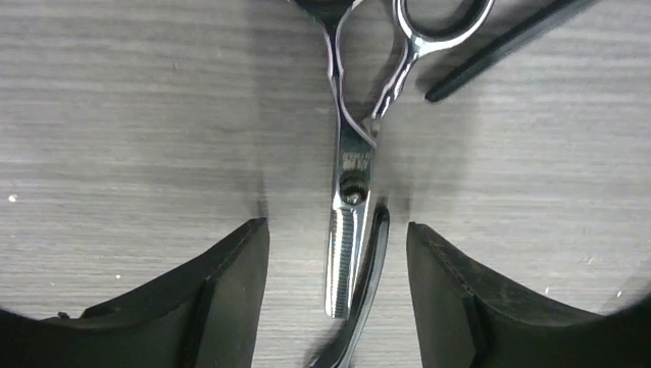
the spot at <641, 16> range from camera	11 cm
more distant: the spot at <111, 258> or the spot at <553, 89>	the spot at <111, 258>
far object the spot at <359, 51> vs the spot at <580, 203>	the spot at <580, 203>
